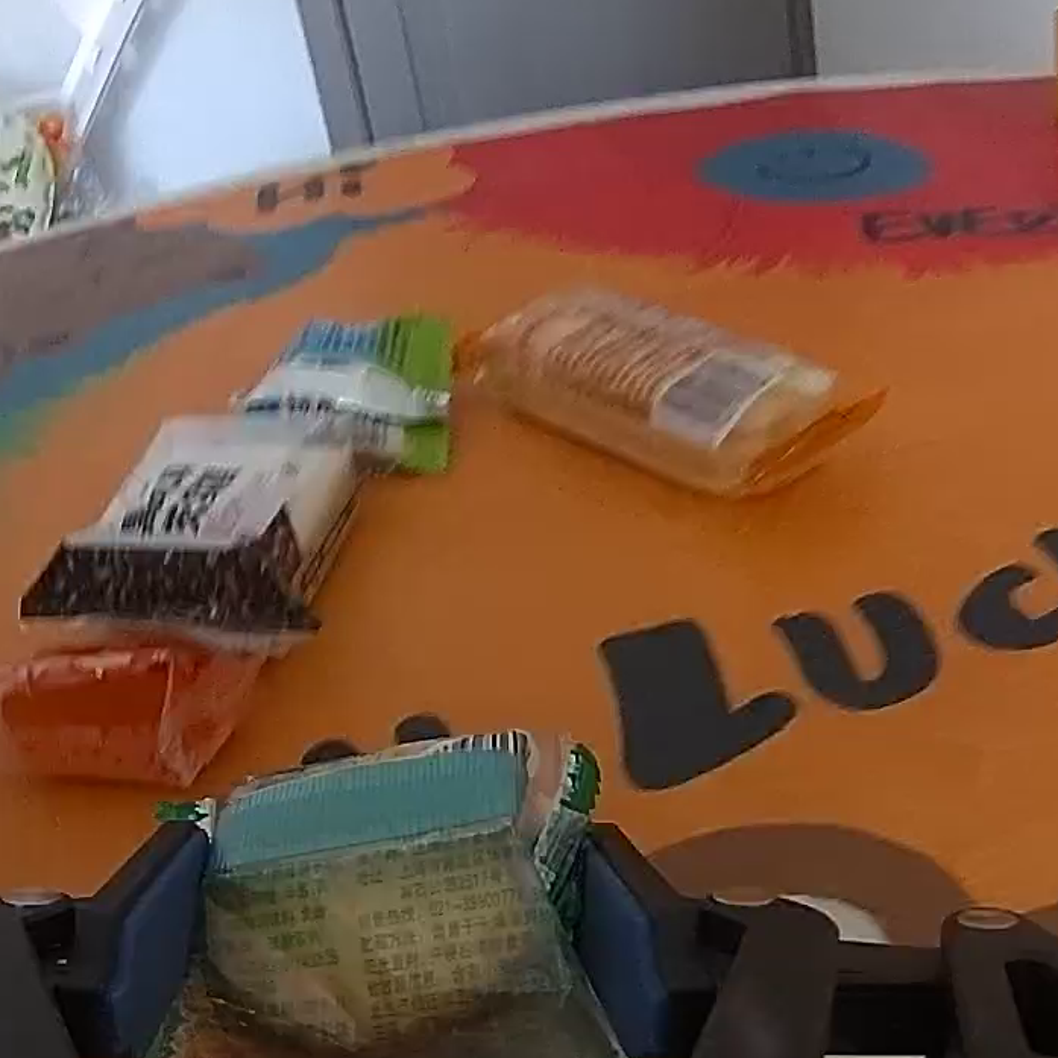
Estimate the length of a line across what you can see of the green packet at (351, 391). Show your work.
True size: about 5.1 cm
Edge pixels: (253, 387), (450, 395)
Size in pixels = sqrt((450 - 253)^2 + (395 - 387)^2) = 197 px
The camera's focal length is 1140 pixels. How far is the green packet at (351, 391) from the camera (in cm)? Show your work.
Distance = focal length * true size / size in pixels = 1140 * 5.1 / 197 = 29.5 cm
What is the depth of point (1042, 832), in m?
0.159
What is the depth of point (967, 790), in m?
0.170
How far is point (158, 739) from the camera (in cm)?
19.9
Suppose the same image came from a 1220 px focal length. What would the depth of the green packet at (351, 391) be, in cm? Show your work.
Distance = focal length * true size / size in pixels = 1220 * 5.1 / 197 = 31.6 cm
